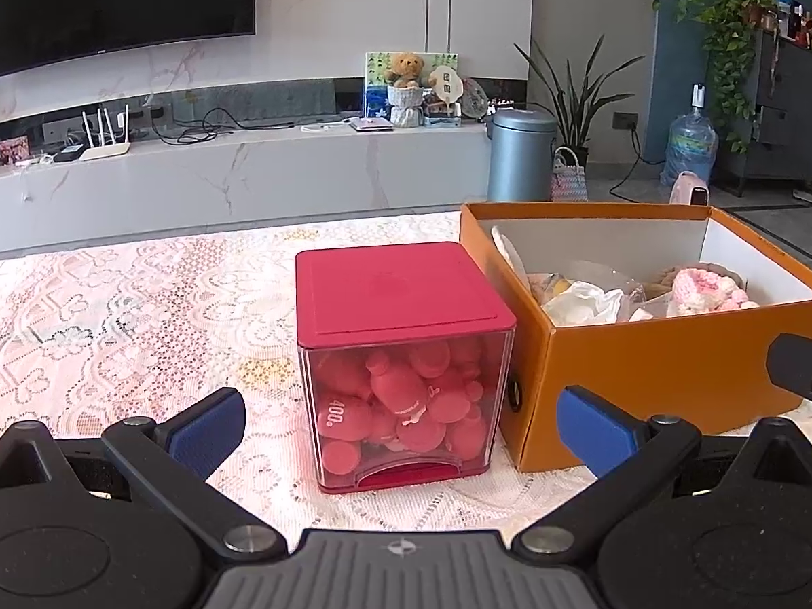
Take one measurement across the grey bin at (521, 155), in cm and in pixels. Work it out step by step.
Physical span ≈ 23.0 cm
Edges: (490, 155), (552, 154)
Span in the image = √((552 - 490)² + (155 - 154)²) = 62 px
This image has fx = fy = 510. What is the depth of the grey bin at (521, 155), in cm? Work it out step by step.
Depth = focal length · physical span / span in the image = 510 · 23.0 / 62 = 189.2 cm
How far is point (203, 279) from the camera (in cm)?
55.0
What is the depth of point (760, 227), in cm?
195.6
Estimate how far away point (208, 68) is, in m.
1.766
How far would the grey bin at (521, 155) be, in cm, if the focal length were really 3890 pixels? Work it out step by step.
Depth = focal length · physical span / span in the image = 3890 · 23.0 / 62 = 1443.1 cm
